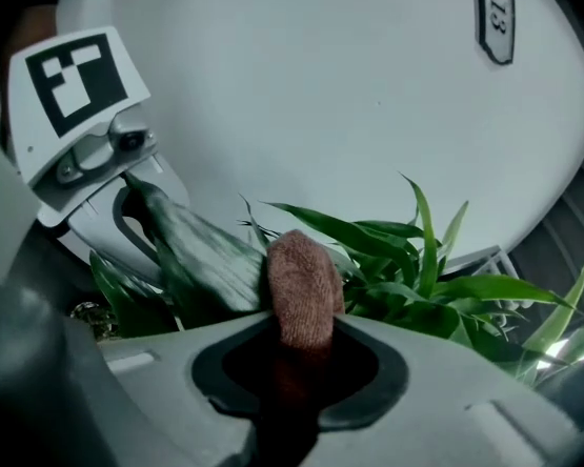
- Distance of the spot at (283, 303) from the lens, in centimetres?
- 8.5 cm
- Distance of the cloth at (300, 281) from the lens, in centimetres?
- 8.8 cm
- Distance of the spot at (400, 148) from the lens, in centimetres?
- 22.0 cm
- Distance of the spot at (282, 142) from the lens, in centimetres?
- 22.7 cm
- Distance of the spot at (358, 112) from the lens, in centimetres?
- 18.4 cm
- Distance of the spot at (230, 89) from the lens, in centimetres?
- 16.4 cm
